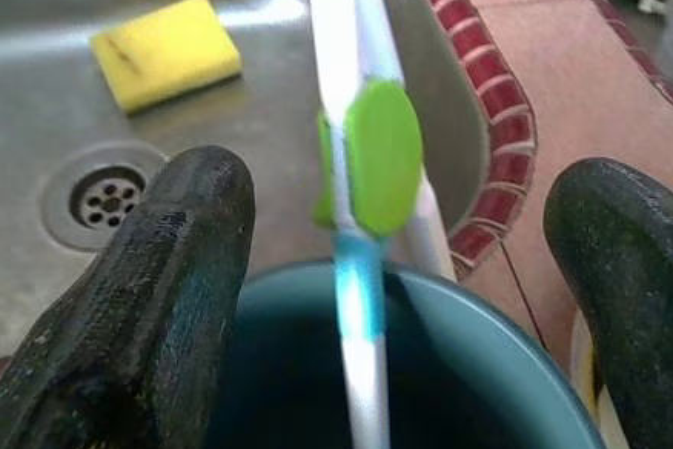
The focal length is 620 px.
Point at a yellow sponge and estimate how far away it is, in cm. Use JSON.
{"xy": [175, 49], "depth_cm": 45.3}
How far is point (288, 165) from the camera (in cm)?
43.5
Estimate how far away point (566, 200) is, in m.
0.10
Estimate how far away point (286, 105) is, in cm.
46.4
